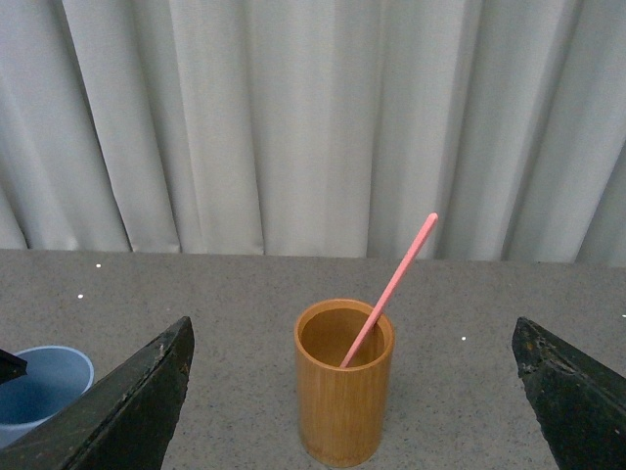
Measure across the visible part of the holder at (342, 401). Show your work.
Actual span ≈ 7.2 cm
Opposite edges: (297, 382), (387, 382)
Span in pixels = 387 - 297 = 90 px
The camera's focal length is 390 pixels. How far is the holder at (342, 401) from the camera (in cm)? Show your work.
Depth = focal length × actual span / span in pixels = 390 × 7.2 / 90 = 31.2 cm
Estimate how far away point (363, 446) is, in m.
0.336
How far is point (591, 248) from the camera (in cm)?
65.6
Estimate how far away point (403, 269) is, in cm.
31.6
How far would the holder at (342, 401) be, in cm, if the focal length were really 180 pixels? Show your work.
Depth = focal length × actual span / span in pixels = 180 × 7.2 / 90 = 14.4 cm
